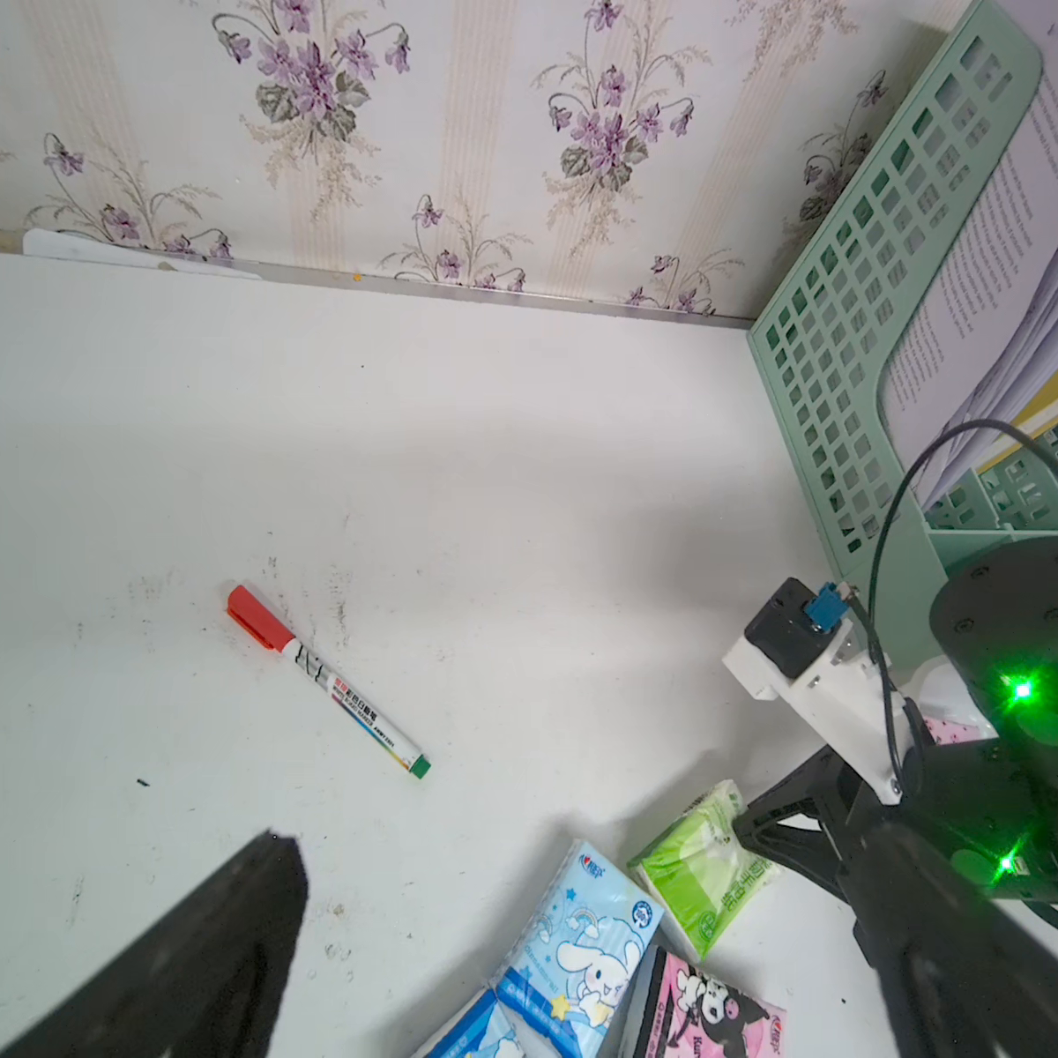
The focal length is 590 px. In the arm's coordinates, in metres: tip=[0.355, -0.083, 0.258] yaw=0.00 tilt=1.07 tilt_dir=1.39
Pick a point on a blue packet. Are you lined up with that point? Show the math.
Blue packet: at (570, 967)
Where the gripper would land if lowered vertically: (436, 906)
Error right in the picture ≈ 0.062 m
Error up in the picture ≈ -0.023 m
Picture right, in the arm's axes = (cos(yaw), sin(yaw)) = (cos(0.00), sin(0.00)) = (1.000, 0.000)
Picture up, in the arm's axes = (-sin(yaw), cos(yaw)) = (0.000, 1.000)
Move = error right × picture right + error up × picture up = 0.062 × (1.000, 0.000) + (-0.023) × (0.000, 1.000) = (0.062, -0.023) m
Target = tip + move = (0.355, -0.083) + (0.062, -0.023) = (0.417, -0.106) m
Distance to move = √(0.062² + (-0.023)²) = 0.066 m
Lined up (within 0.02 m)? 0.066 ≥ 0.02, so no
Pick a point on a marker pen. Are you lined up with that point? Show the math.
Marker pen: at (247, 611)
Where the gripper would land if lowered vertically: (436, 906)
Error right in the picture ≈ -0.120 m
Error up in the picture ≈ 0.130 m
Picture right, in the arm's axes = (cos(yaw), sin(yaw)) = (cos(0.00), sin(0.00)) = (1.000, 0.000)
Picture up, in the arm's axes = (-sin(yaw), cos(yaw)) = (0.000, 1.000)
Move = error right × picture right + error up × picture up = -0.120 × (1.000, 0.000) + 0.130 × (0.000, 1.000) = (-0.120, 0.130) m
Target = tip + move = (0.355, -0.083) + (-0.120, 0.130) = (0.235, 0.047) m
Distance to move = √((-0.120)² + 0.130²) = 0.177 m
Lined up (within 0.02 m)? 0.177 ≥ 0.02, so no
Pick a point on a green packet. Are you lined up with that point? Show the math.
Green packet: at (694, 868)
Where the gripper would land if lowered vertically: (436, 906)
Error right in the picture ≈ 0.132 m
Error up in the picture ≈ 0.016 m
Picture right, in the arm's axes = (cos(yaw), sin(yaw)) = (cos(0.00), sin(0.00)) = (1.000, 0.000)
Picture up, in the arm's axes = (-sin(yaw), cos(yaw)) = (0.000, 1.000)
Move = error right × picture right + error up × picture up = 0.132 × (1.000, 0.000) + 0.016 × (0.000, 1.000) = (0.132, 0.016) m
Target = tip + move = (0.355, -0.083) + (0.132, 0.016) = (0.487, -0.067) m
Distance to move = √(0.132² + 0.016²) = 0.133 m
Lined up (within 0.02 m)? 0.133 ≥ 0.02, so no
